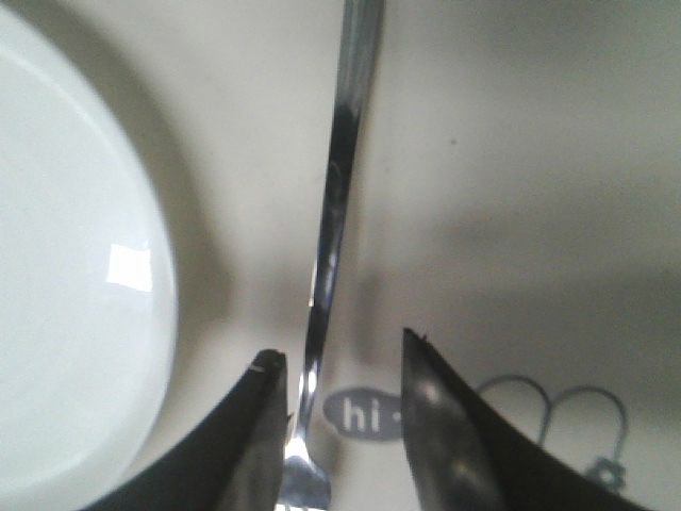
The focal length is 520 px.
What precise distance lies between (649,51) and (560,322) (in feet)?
0.247

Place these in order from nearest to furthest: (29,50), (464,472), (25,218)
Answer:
1. (464,472)
2. (29,50)
3. (25,218)

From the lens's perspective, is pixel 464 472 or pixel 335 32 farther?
pixel 335 32

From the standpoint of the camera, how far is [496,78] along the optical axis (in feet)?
0.463

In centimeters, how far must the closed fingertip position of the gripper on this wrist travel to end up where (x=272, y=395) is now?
2.7

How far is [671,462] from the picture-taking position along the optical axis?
6.11 inches

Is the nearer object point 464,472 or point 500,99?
point 464,472

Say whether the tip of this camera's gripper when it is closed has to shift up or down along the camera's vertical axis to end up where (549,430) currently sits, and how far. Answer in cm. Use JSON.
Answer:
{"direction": "down", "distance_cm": 2.4}

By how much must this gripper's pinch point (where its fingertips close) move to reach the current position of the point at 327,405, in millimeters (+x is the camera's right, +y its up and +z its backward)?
(-6, -18, -46)

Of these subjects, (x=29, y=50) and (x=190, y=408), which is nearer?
(x=29, y=50)

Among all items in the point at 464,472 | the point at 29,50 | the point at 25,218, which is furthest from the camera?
the point at 25,218

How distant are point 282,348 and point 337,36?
0.092m

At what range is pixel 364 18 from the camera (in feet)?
0.460

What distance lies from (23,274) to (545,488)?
156mm

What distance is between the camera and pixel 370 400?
16.1 centimetres

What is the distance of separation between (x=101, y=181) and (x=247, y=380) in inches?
3.23

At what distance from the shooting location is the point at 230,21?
144 millimetres

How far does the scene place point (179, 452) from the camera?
0.246 feet

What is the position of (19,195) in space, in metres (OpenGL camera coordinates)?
(-0.094, 0.014, -0.156)

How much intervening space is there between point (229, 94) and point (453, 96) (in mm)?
62

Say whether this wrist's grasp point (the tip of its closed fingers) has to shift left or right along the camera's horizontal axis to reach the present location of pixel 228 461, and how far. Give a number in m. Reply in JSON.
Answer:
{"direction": "left", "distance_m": 0.018}

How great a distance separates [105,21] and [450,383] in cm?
13.2

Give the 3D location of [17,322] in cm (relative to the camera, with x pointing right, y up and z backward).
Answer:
(-9.9, -2.4, -16.4)

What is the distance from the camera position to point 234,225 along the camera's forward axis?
0.507 ft

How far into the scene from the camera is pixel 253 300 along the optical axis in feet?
0.519

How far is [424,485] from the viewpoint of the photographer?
99mm

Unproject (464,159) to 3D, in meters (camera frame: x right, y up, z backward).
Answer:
(0.035, 0.023, -0.146)
